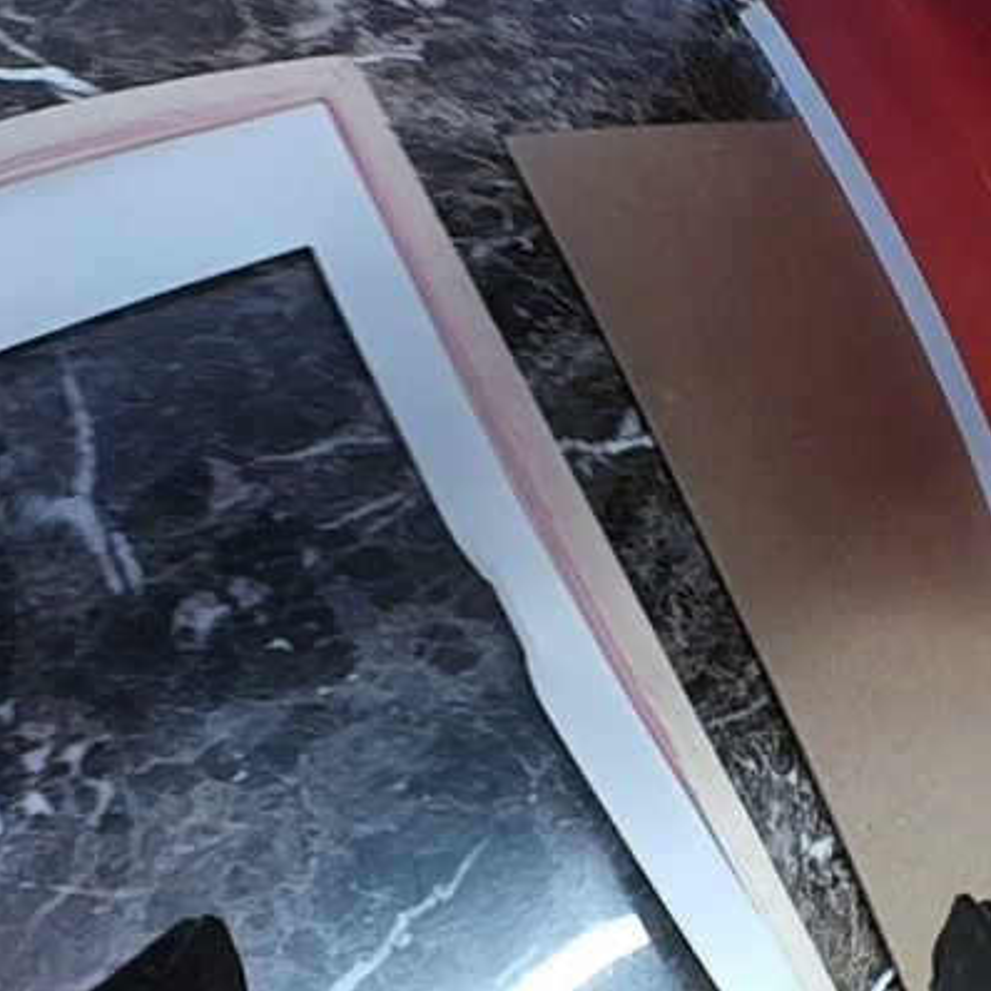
How big is the sideways gap from the hand to the brown backing board @ (967,758), and which way?
Options: left by 6.7 inches | right by 6.7 inches

right by 6.7 inches

Given the gripper's current pointing direction, how far ahead of the fingertips is the brown backing board @ (967,758)?
Options: 15.1 inches | 28.1 inches | 8.1 inches

8.1 inches

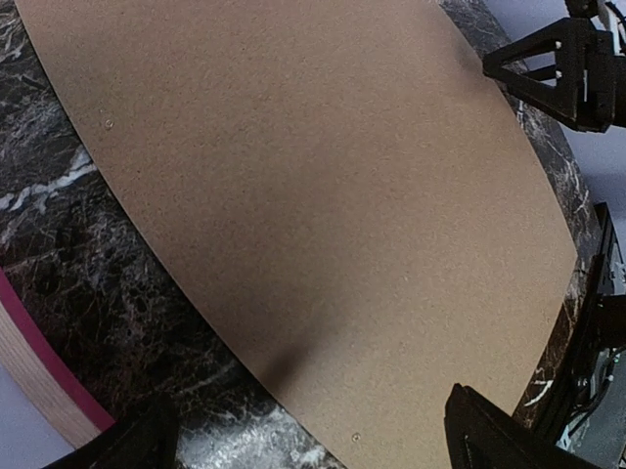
Given the gripper's current pointing direction, how far ahead of the fingertips is the brown backing board @ (318,160)?
Options: 3.9 inches | 2.1 inches

3.9 inches

